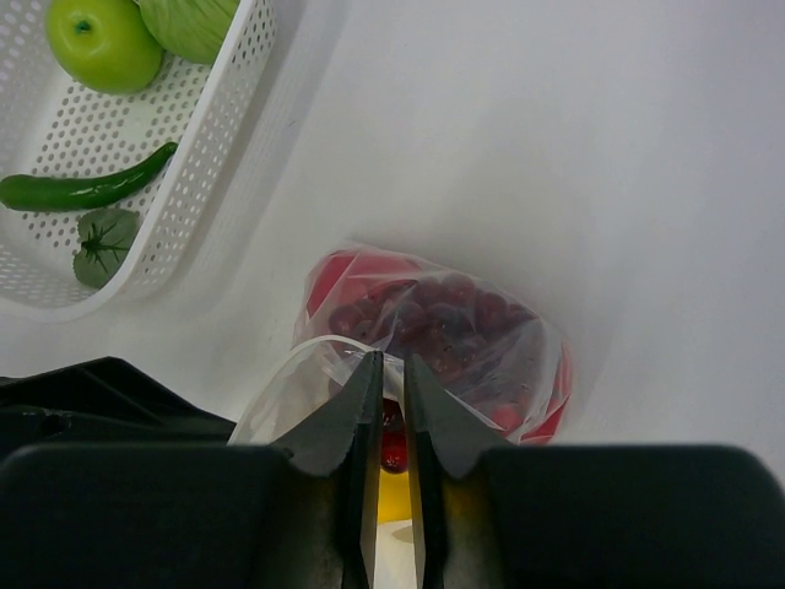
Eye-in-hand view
1. Which way, left or right, should a helper shove the green apple near [102, 43], as seen by the camera, so the gap between it and the gripper grows?
left
2. Is nudging the green food near [22, 193] to the left in the camera frame the way to close the gap between it and the gripper?
no
